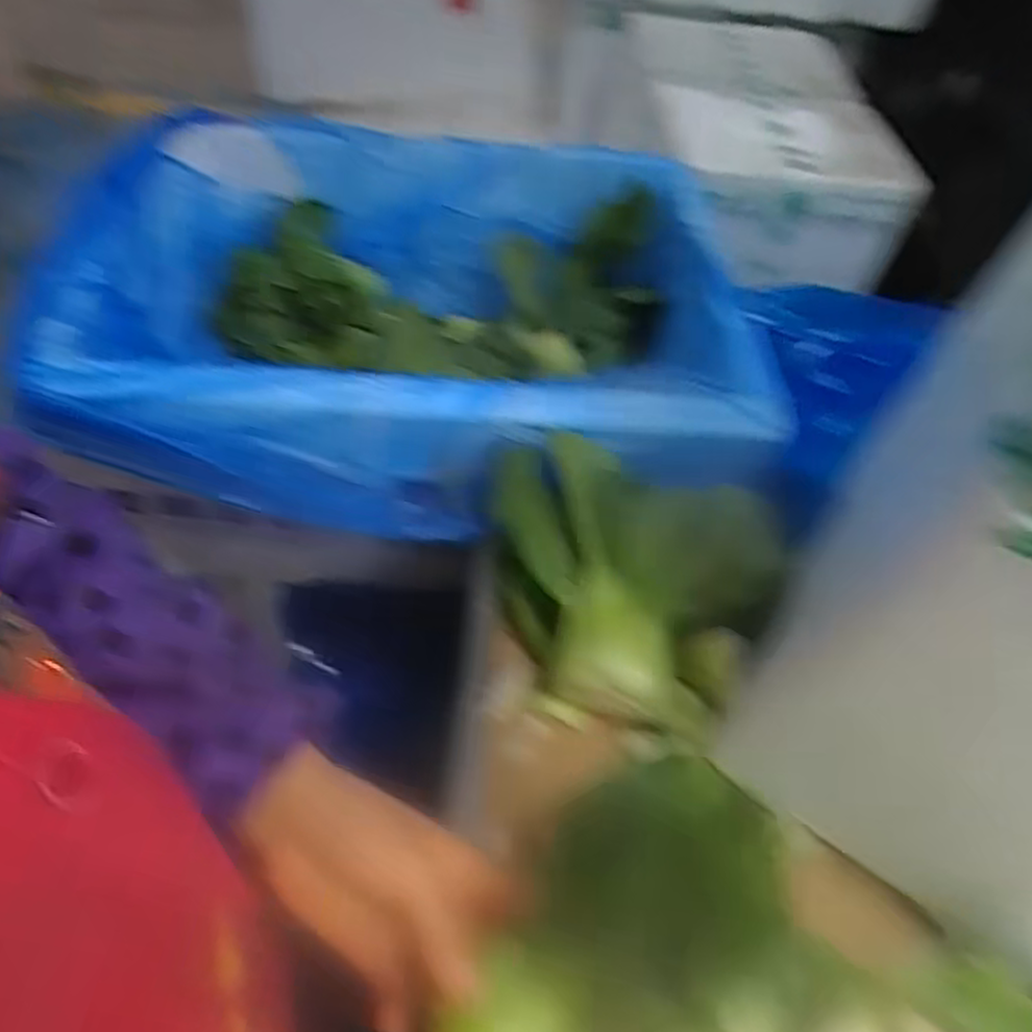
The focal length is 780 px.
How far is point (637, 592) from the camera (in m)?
0.524
